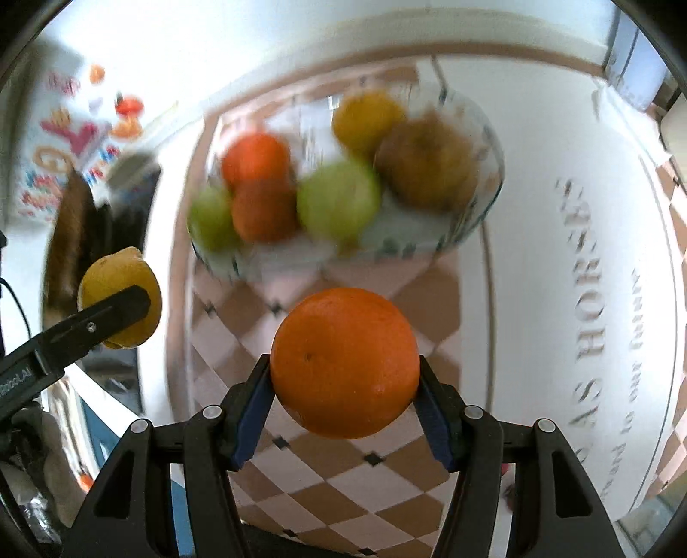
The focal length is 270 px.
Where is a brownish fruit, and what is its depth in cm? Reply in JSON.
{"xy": [425, 161], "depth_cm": 12.6}
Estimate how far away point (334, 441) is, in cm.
19.3
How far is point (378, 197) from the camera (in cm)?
15.6
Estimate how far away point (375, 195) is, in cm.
15.2
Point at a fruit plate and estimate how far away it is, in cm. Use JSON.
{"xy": [402, 231], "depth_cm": 17.9}
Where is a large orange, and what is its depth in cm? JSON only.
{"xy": [344, 359], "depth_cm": 8.5}
